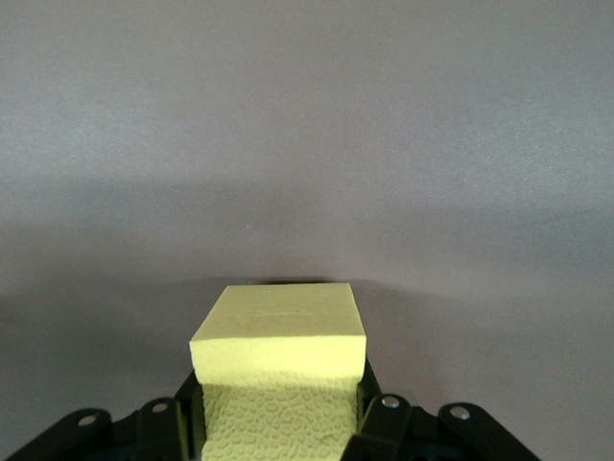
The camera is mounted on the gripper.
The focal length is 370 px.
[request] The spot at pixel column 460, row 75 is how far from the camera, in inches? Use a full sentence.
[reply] In camera coordinates, the spot at pixel column 460, row 75 has a depth of 7.4 in.
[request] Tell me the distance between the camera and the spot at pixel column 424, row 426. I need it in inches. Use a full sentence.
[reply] The distance from the camera to the spot at pixel column 424, row 426 is 4.3 in.
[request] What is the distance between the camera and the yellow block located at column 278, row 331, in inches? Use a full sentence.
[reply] Seen from the camera, the yellow block located at column 278, row 331 lies at a depth of 5.0 in.
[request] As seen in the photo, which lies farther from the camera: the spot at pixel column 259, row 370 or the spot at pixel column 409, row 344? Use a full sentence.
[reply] Seen from the camera, of the spot at pixel column 259, row 370 and the spot at pixel column 409, row 344 the further one is the spot at pixel column 409, row 344.
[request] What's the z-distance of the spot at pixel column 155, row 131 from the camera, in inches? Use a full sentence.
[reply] Along the camera's viewing axis, the spot at pixel column 155, row 131 is 7.8 in out.
